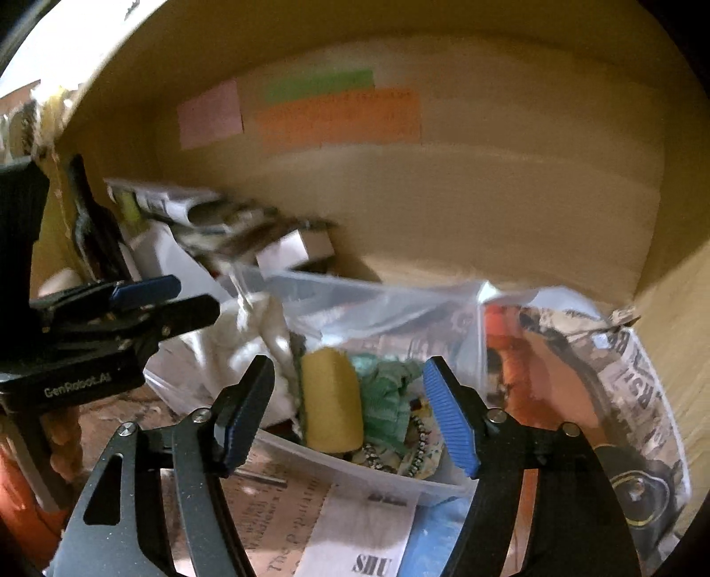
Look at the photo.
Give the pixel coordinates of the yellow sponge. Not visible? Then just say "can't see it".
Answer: 331,400
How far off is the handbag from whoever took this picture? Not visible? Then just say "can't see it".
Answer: can't see it
